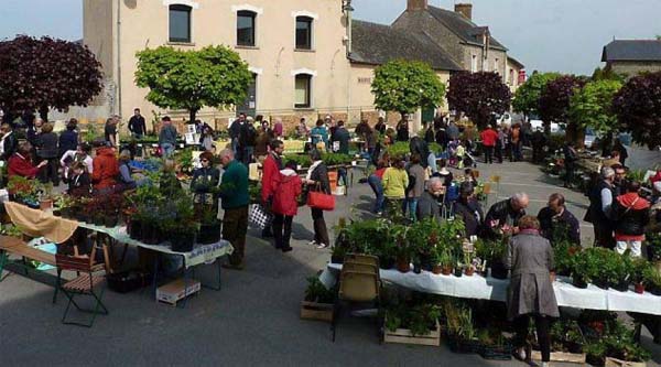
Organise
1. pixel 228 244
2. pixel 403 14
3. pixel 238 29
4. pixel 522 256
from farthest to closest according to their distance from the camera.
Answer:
pixel 403 14 → pixel 238 29 → pixel 228 244 → pixel 522 256

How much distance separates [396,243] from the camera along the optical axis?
7340 mm

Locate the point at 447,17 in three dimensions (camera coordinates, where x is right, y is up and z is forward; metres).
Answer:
(8.44, 11.97, 47.12)

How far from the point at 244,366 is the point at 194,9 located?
2224 centimetres

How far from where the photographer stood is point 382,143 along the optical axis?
64.7 feet

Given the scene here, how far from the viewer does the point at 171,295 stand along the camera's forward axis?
8.01 metres

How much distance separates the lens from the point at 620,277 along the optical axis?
6.85 meters

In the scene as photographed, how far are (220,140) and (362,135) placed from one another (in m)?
4.82

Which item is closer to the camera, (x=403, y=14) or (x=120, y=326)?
(x=120, y=326)

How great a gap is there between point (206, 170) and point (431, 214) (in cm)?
430

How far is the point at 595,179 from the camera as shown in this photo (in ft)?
35.0

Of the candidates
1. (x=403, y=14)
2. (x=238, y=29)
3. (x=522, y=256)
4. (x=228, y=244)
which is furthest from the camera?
(x=403, y=14)

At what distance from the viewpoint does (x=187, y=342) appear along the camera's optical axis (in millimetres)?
6992

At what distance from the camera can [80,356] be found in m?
6.54

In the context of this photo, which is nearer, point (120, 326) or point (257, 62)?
point (120, 326)

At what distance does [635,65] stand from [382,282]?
55.0m

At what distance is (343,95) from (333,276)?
26.1m

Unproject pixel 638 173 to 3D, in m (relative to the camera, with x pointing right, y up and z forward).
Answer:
(7.16, 0.23, 15.23)

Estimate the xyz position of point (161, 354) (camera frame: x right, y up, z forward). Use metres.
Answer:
(-1.72, -1.73, 6.66)

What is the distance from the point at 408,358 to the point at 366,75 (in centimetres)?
2897

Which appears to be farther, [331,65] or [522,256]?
[331,65]

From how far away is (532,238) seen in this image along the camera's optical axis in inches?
257

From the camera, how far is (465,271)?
7.21 metres
